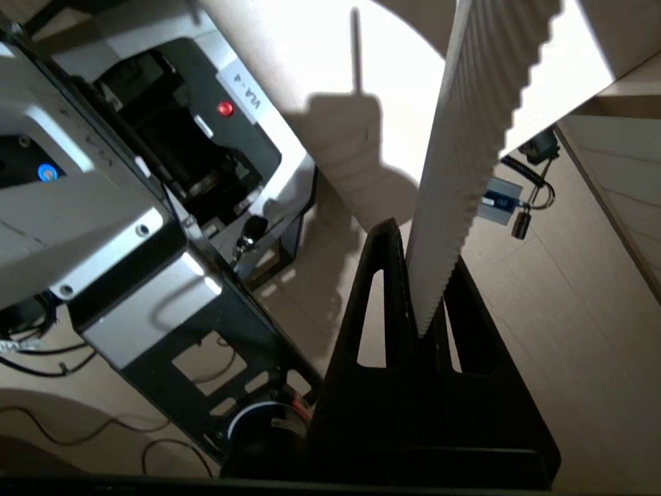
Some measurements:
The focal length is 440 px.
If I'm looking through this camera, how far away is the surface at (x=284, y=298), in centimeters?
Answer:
Estimated at 114.4 cm.
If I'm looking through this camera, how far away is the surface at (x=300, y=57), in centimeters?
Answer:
Estimated at 29.3 cm.
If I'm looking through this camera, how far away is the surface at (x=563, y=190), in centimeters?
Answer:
Estimated at 110.1 cm.
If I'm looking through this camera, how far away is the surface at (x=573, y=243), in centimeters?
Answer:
Estimated at 115.6 cm.
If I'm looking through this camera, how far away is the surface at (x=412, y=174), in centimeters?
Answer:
Estimated at 31.3 cm.
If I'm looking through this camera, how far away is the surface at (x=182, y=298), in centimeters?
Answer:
Estimated at 43.2 cm.
